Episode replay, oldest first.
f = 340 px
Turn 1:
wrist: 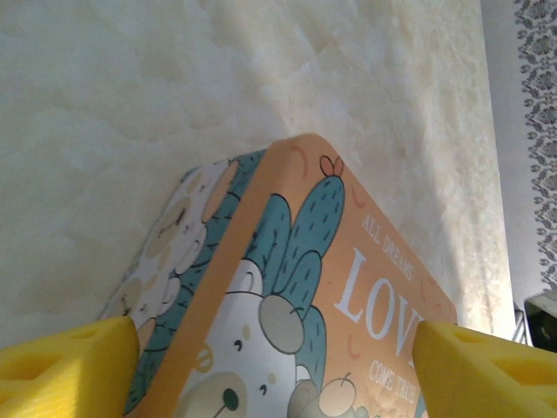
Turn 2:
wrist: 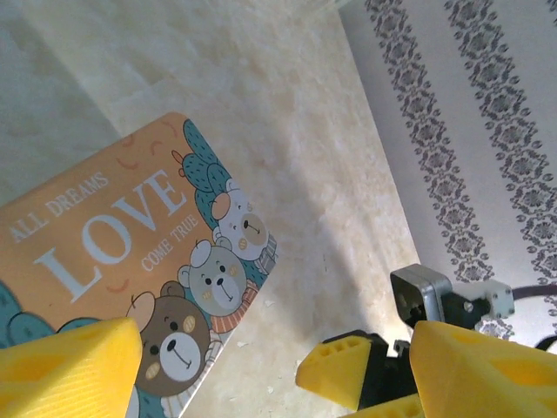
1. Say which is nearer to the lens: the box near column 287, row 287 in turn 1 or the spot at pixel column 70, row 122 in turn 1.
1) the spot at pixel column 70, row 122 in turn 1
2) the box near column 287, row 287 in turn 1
2
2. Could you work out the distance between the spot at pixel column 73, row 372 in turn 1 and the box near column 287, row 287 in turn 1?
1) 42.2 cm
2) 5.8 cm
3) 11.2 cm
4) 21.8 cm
2
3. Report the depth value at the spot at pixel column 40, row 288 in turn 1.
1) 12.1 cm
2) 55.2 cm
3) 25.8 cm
1
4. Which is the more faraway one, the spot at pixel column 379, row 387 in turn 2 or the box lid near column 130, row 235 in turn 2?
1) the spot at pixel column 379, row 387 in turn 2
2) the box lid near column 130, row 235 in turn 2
1
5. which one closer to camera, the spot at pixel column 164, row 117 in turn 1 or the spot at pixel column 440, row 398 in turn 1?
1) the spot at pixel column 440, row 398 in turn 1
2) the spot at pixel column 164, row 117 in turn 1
1
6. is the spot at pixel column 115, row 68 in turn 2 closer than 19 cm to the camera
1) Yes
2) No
2
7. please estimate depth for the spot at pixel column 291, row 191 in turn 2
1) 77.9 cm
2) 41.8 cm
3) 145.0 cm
2
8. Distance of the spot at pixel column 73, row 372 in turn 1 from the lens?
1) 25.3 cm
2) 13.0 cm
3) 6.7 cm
3
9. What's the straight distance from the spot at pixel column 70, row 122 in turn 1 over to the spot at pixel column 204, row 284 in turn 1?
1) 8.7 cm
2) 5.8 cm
1
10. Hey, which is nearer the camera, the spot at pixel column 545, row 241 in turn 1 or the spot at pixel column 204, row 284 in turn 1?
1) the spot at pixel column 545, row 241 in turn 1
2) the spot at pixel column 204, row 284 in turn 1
2
